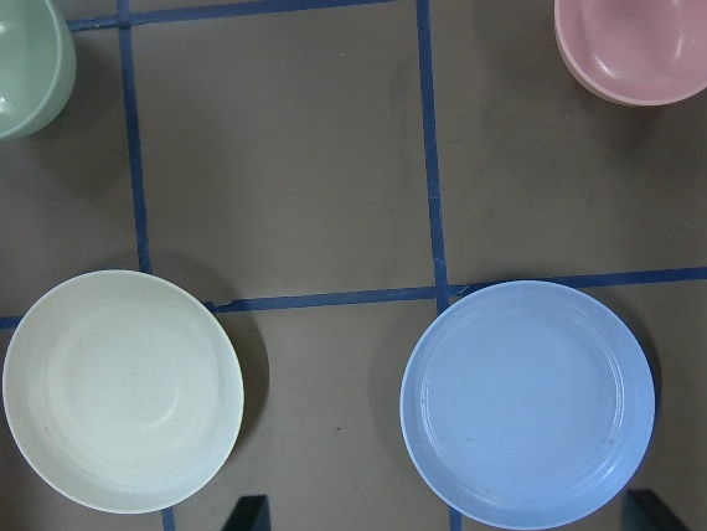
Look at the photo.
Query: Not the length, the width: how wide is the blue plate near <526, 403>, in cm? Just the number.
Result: 20.0
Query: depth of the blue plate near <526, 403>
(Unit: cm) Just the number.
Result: 47.4
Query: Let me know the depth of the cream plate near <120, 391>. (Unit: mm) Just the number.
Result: 484
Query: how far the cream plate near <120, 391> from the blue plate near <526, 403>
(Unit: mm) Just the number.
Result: 338
